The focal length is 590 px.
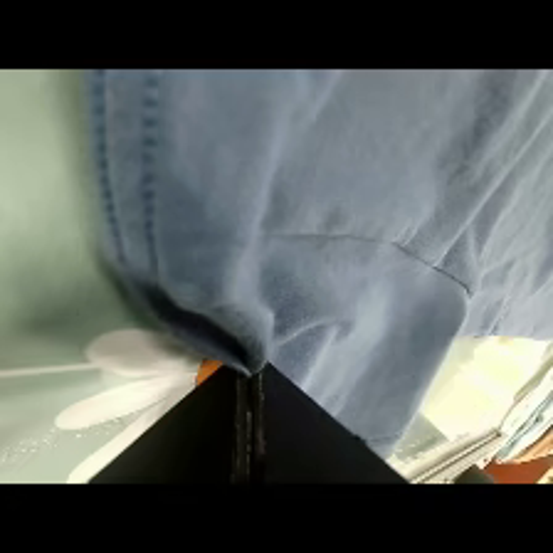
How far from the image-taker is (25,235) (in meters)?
0.094

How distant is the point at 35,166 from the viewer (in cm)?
8.8

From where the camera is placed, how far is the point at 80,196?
3.75 inches

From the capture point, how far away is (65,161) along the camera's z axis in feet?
0.296

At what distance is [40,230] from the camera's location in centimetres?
9.5

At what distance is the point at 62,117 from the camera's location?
0.086 meters

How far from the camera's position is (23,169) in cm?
8.7

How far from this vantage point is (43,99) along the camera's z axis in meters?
0.083

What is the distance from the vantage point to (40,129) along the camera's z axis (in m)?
0.085
